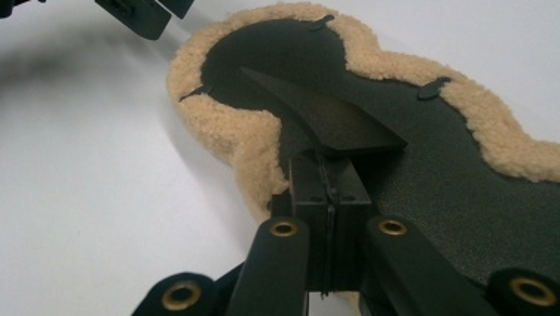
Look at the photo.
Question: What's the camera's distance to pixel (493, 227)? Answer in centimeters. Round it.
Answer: 10 centimeters

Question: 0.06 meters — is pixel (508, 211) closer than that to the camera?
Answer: no

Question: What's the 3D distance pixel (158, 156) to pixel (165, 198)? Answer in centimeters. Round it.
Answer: 3 centimeters

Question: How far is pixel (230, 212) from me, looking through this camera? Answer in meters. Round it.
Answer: 0.17 meters

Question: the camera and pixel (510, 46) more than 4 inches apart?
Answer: yes

